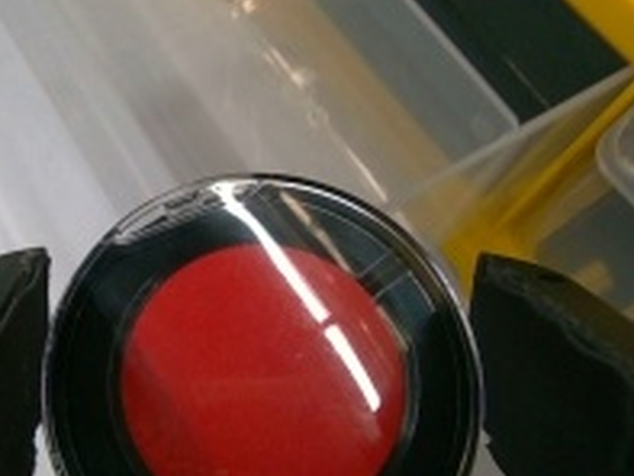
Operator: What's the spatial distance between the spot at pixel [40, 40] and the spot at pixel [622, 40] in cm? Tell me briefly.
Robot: About 12.2 cm.
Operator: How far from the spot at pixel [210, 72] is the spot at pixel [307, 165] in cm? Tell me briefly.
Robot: About 5.3 cm apart.
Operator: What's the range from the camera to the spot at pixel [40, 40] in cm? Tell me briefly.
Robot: The depth is 15.1 cm.
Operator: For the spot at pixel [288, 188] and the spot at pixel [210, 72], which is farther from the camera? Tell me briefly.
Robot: The farther one is the spot at pixel [210, 72].
